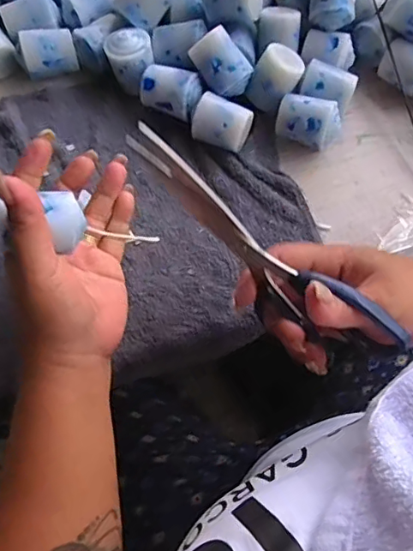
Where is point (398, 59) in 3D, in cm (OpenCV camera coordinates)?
(16.2, -18.0, 42.7)

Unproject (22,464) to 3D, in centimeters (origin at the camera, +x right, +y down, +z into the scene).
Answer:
(-10.5, 10.9, 29.3)

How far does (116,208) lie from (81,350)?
10.7cm

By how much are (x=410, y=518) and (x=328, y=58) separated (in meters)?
0.38

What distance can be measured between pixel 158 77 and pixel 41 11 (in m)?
0.13

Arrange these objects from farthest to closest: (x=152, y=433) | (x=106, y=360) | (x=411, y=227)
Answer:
(x=152, y=433), (x=411, y=227), (x=106, y=360)

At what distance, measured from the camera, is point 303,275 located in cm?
27.4

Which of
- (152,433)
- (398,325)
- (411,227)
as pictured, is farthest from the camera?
(152,433)

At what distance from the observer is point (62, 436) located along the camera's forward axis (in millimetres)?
298

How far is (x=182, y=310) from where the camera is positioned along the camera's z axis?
0.38 metres

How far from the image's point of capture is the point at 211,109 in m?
0.41

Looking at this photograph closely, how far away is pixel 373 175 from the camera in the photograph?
1.389 ft

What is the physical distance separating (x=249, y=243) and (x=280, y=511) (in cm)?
13.7

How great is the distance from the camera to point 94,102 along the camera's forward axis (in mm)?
461

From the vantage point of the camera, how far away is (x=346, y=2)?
1.376 feet

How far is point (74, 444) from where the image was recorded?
0.989 ft

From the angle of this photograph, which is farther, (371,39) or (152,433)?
(152,433)

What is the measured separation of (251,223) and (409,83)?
18.3 cm

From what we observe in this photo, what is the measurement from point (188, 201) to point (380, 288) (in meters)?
0.12

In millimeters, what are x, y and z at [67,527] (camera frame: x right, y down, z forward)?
(-79, 144, 286)

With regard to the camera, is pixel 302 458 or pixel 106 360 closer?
pixel 302 458

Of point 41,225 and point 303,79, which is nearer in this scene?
point 41,225

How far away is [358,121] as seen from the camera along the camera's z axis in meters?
0.44
